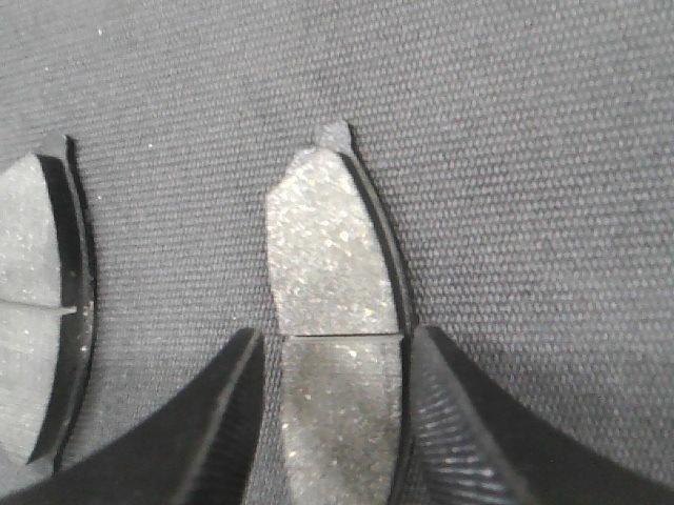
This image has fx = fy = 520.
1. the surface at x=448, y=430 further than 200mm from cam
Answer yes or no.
no
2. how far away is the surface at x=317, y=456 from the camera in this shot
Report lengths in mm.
118mm
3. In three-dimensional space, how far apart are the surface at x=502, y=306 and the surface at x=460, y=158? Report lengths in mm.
37mm
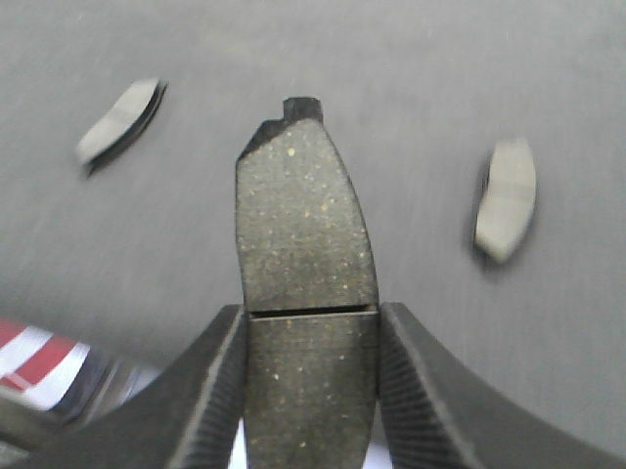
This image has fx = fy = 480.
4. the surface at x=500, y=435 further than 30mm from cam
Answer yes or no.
yes
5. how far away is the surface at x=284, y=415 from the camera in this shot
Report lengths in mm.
116mm
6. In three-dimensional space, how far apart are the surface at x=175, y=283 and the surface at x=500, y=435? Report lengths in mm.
309mm
